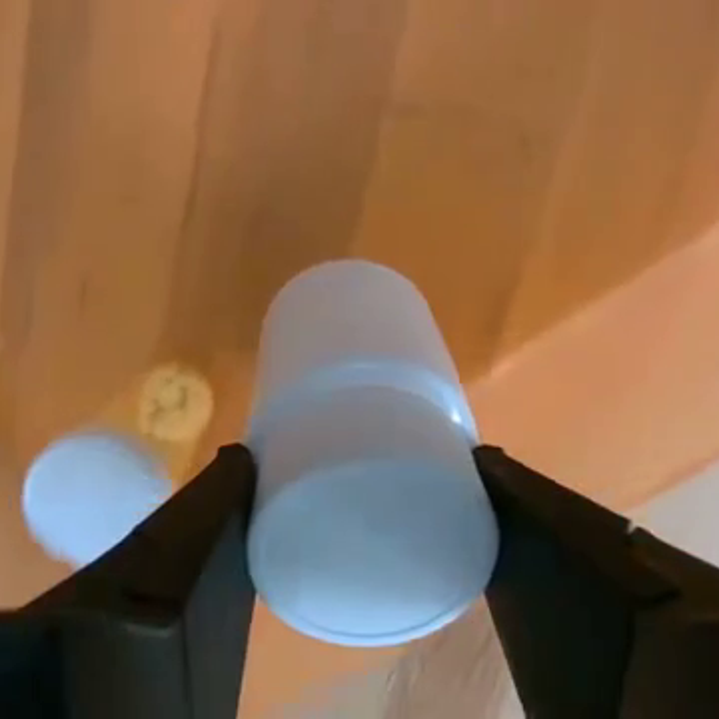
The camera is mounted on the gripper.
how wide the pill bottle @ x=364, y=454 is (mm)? I'd say 31 millimetres.
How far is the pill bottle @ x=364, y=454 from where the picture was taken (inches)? Looks like 3 inches.
